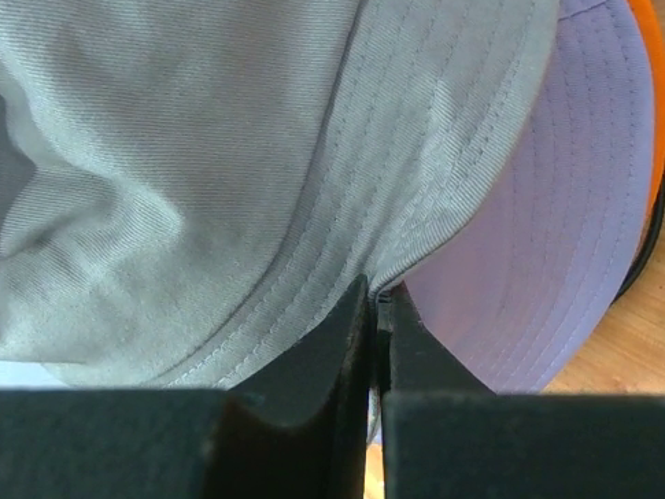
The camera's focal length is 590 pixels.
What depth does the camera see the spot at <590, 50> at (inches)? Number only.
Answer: 5.7
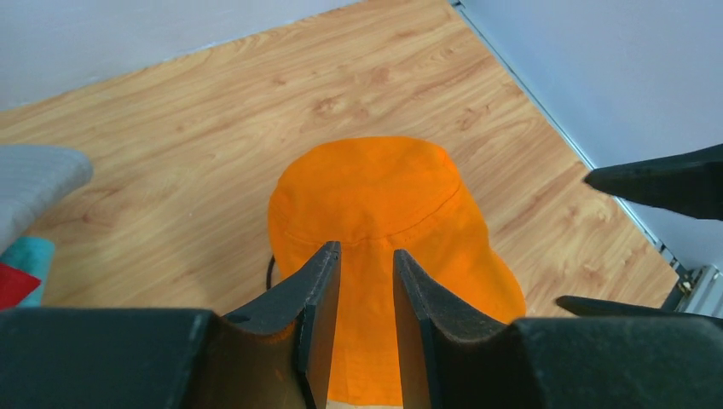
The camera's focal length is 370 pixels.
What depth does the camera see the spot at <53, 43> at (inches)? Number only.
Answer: 14.6
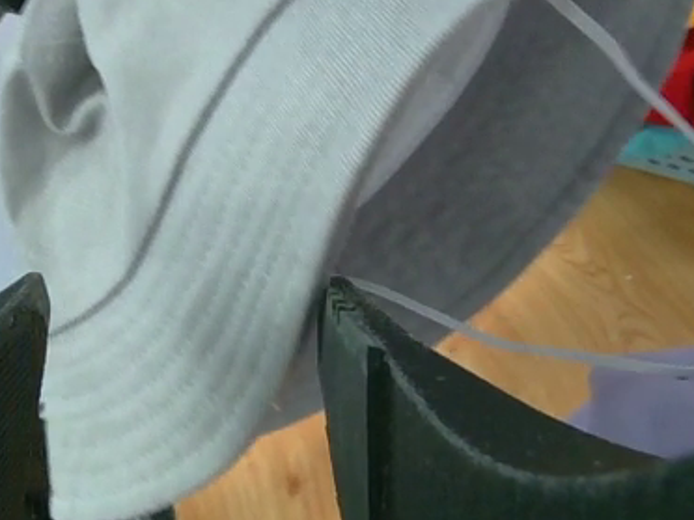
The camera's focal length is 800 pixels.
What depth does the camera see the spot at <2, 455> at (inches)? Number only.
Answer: 4.3
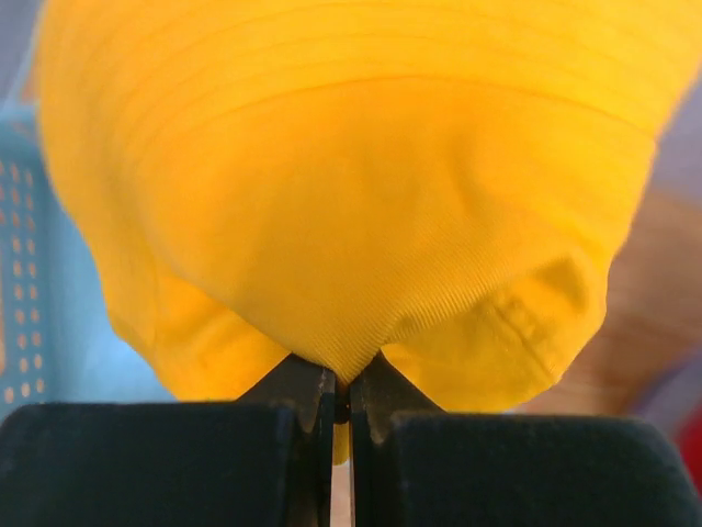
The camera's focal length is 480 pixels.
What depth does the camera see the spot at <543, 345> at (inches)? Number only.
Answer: 4.9
